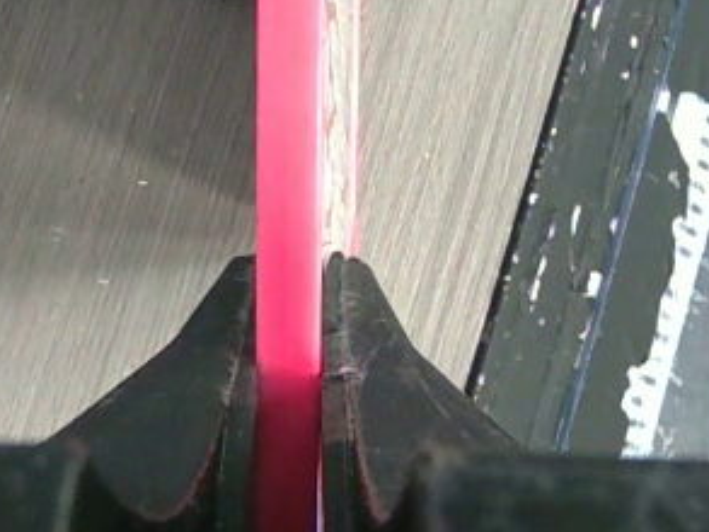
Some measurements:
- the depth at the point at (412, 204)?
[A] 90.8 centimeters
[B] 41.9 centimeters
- [B]
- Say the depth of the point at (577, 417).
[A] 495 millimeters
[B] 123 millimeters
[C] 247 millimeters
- [A]
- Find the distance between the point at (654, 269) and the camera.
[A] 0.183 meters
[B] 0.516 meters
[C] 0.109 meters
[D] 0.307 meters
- [B]
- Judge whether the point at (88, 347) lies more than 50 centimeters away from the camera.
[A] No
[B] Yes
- [A]
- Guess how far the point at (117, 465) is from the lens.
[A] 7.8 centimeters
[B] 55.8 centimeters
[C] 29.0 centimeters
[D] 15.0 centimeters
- [A]
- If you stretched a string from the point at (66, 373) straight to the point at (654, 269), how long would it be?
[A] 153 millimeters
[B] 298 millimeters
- [B]
